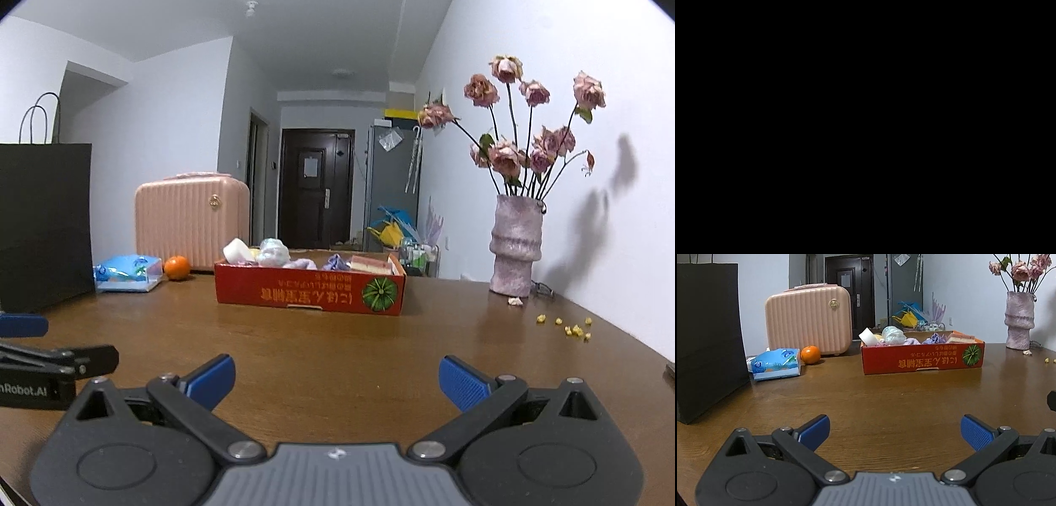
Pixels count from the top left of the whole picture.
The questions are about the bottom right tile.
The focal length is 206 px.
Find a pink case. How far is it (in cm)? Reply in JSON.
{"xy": [809, 318], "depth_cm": 61.5}
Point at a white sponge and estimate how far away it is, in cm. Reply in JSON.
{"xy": [869, 336], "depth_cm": 51.6}
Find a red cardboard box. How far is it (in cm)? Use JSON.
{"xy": [922, 359], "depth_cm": 50.1}
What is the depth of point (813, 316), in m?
0.615
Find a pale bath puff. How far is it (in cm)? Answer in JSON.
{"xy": [893, 335], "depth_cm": 53.9}
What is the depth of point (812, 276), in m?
3.677
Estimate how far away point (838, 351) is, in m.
0.664
